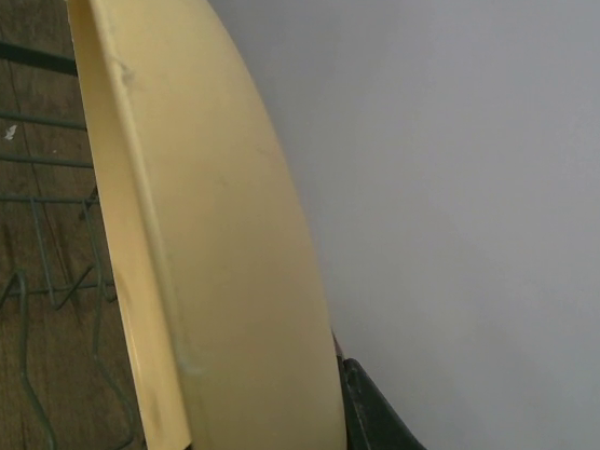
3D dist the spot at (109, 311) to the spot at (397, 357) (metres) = 0.231
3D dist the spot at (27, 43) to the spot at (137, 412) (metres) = 0.309
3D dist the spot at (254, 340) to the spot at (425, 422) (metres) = 0.337
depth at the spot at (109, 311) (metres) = 0.272
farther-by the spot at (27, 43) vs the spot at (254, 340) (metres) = 0.293
